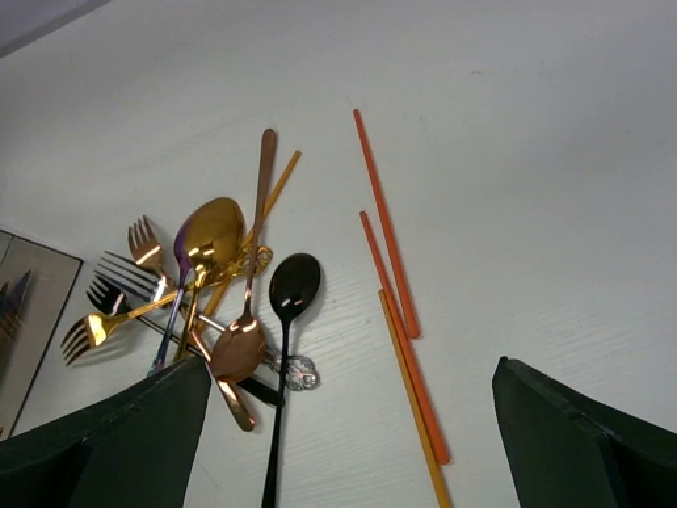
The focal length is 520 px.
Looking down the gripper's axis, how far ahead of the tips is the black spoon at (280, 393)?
109 millimetres in the pointing direction.

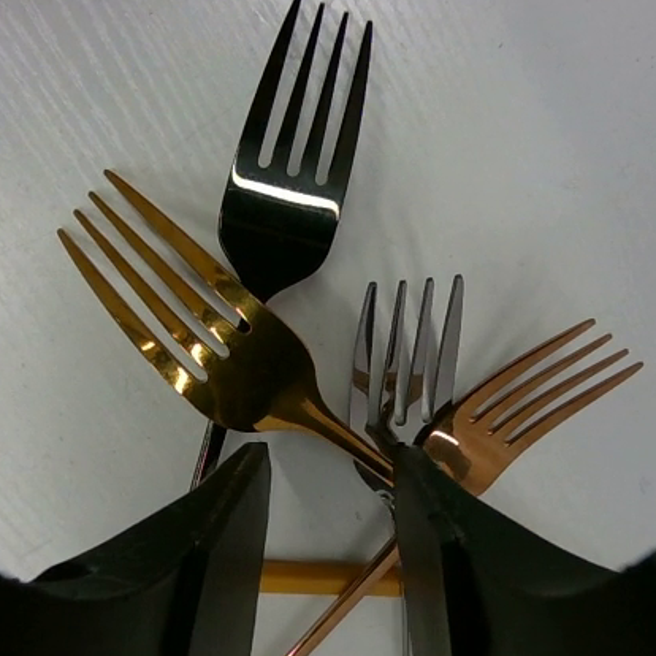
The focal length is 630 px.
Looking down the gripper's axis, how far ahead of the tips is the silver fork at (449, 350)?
24 millimetres in the pointing direction.

